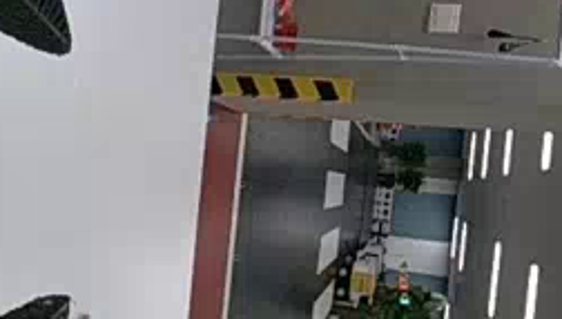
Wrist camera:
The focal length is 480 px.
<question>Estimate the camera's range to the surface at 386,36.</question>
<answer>2.20 meters.</answer>
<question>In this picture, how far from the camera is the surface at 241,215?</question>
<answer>3.38 meters.</answer>
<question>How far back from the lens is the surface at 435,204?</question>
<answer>14.31 meters.</answer>
